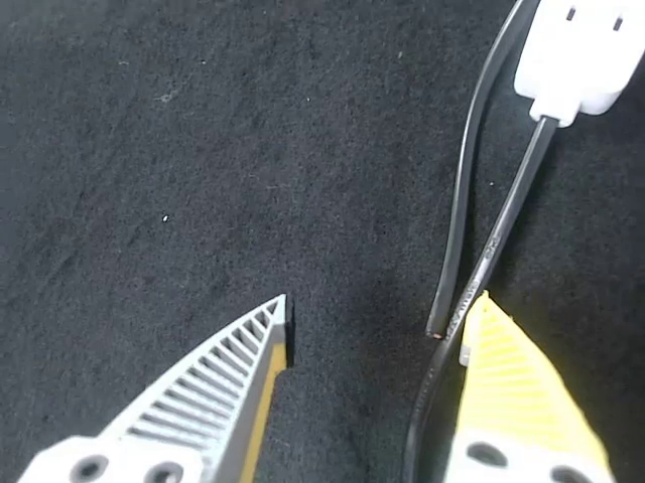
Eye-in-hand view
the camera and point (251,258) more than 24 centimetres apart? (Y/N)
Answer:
N
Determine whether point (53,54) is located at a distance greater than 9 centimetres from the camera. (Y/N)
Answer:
Y
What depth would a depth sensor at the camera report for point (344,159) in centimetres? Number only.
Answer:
15.3
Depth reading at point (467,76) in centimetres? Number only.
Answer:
14.6
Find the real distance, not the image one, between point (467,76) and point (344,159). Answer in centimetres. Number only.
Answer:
4.7
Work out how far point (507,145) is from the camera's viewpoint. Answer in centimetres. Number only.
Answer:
13.8
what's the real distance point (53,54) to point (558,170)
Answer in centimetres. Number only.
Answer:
20.9
